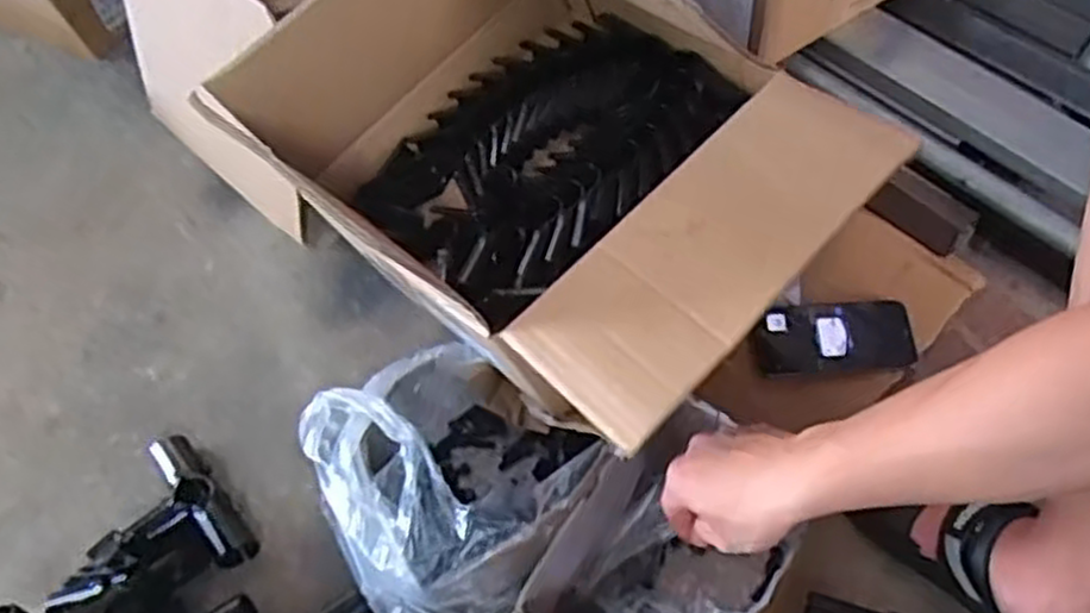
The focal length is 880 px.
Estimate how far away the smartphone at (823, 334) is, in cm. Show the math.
Opposite edges: (750, 344), (913, 335)
Real span across the view ≈ 14.9 cm
Span in the image = sqrt((913 - 750)^2 + (344 - 335)^2) = 163 px
Distance from the camera = focal length * real span / span in the image = 880 * 14.9 / 163 = 80.4 cm
